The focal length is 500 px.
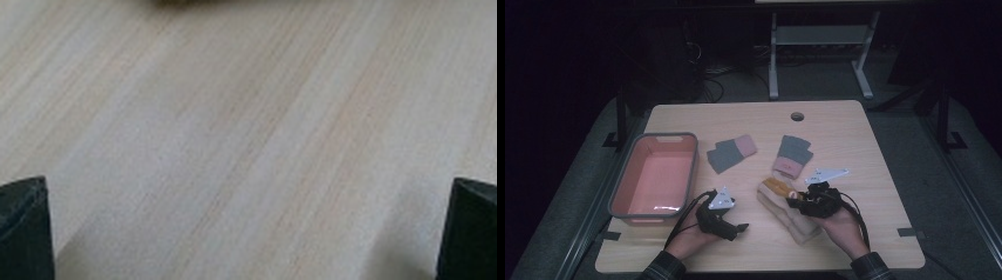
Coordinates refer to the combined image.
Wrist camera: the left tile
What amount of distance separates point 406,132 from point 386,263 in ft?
0.113

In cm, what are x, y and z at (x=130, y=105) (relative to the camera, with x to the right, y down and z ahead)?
(-3.0, -0.8, 12.3)

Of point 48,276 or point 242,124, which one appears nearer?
point 48,276

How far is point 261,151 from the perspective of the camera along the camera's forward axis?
119mm

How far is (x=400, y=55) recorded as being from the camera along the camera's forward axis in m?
0.138

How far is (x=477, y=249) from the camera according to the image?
0.084m

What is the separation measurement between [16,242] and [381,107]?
0.092 m

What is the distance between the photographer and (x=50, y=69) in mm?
127

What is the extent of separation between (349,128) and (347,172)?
1.2cm

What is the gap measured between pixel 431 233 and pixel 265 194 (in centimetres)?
3.7

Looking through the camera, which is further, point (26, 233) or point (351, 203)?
point (351, 203)

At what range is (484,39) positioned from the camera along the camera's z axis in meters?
0.144

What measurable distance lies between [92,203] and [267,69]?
0.187ft

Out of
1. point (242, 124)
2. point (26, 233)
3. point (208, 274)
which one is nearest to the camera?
point (26, 233)

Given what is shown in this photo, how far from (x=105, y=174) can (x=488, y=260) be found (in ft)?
0.258

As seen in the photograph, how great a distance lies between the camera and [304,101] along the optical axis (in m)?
0.128

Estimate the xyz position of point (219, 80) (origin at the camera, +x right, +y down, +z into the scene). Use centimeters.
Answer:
(-0.8, -1.5, 12.9)

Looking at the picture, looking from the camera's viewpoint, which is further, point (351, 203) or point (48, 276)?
point (351, 203)

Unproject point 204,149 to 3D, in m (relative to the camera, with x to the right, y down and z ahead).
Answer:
(-0.011, 0.002, 0.118)

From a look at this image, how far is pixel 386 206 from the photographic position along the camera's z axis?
0.114 m

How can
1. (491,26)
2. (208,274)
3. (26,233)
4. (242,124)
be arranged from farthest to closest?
(491,26), (242,124), (208,274), (26,233)

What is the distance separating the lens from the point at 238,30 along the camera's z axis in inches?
5.46

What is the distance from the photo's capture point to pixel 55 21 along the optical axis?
135 mm
